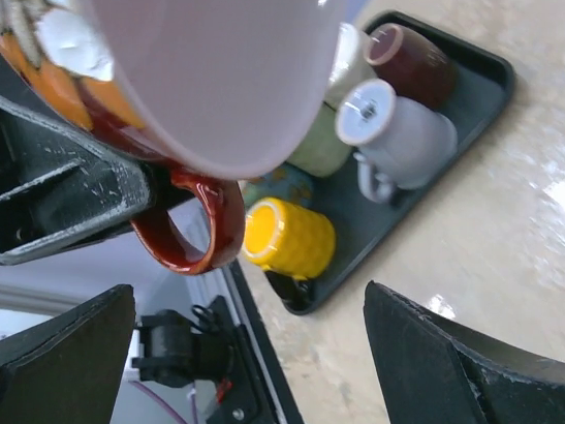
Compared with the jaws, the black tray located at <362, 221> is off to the right.
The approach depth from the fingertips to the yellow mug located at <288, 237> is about 21.4 cm.
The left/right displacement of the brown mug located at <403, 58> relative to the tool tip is 14.6 cm right.
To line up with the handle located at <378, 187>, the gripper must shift right.
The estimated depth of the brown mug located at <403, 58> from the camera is 38.7 cm.
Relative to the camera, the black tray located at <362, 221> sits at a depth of 47.4 cm.
